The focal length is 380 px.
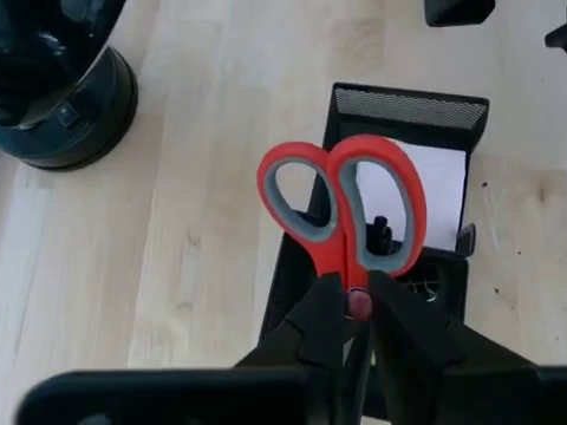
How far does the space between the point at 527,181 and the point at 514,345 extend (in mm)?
115

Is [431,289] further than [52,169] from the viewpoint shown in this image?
No

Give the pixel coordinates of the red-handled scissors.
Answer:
(341, 213)

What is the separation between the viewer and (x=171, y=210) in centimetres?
31.6

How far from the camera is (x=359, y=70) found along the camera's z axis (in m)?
0.309

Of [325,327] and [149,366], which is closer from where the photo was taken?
[325,327]

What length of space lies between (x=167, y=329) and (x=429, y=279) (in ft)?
0.641

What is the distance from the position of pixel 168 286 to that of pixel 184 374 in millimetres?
280

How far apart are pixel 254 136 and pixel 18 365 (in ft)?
0.847

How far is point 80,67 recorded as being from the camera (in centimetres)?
18.1

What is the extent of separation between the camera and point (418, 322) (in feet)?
0.233

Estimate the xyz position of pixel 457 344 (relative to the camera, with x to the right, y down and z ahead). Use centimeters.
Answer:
(2.9, 2.2, 6.2)

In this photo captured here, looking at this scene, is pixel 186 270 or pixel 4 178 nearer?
pixel 186 270

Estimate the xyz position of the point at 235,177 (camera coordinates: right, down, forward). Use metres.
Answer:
(-0.037, -0.028, 0.311)

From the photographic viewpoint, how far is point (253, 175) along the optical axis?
0.308 metres

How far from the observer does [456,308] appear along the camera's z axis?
24.1 cm

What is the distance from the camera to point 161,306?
300 mm

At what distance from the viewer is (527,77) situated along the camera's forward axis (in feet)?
0.912
